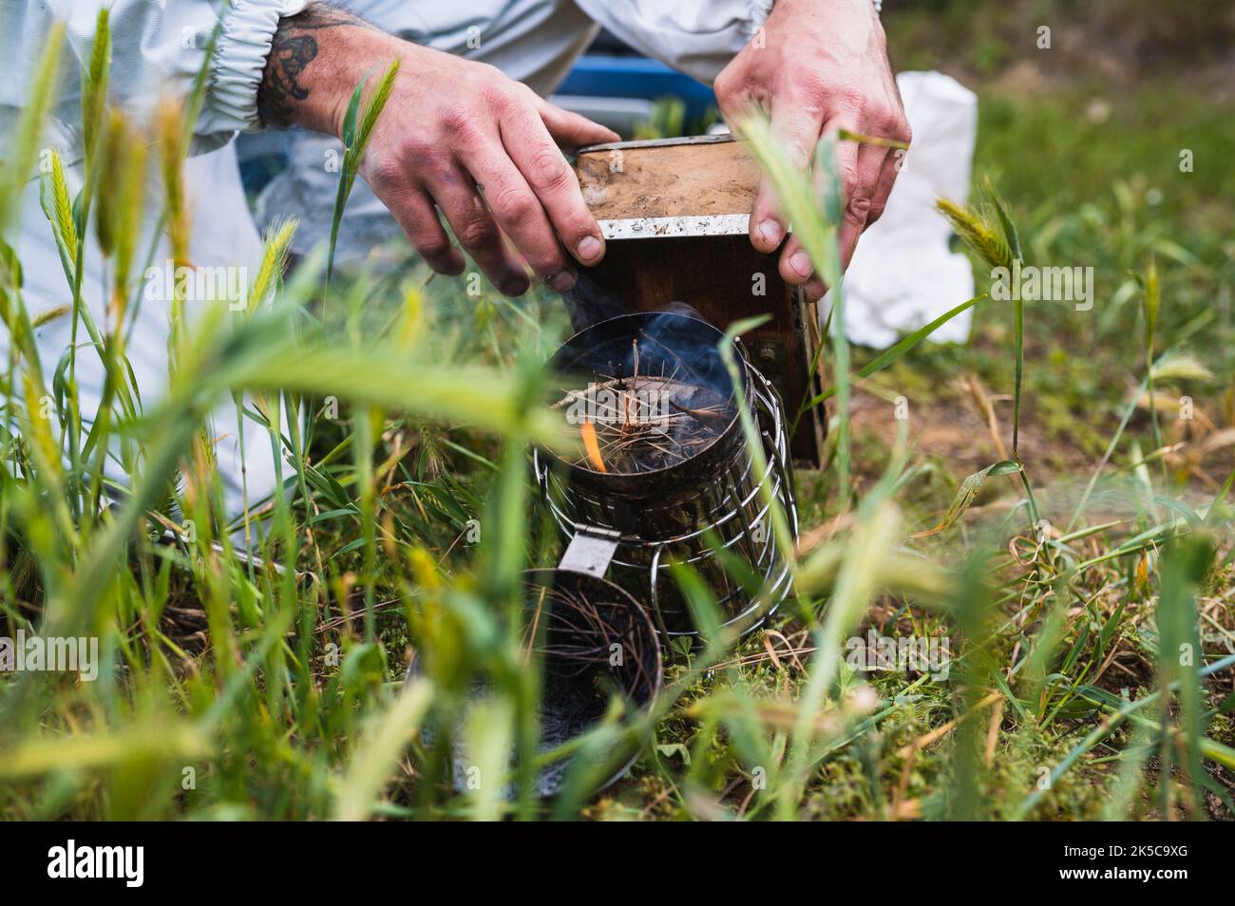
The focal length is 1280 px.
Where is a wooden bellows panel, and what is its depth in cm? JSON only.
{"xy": [698, 256], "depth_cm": 62.1}
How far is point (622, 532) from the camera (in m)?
0.58
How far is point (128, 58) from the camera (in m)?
0.70
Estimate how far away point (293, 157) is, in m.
0.88
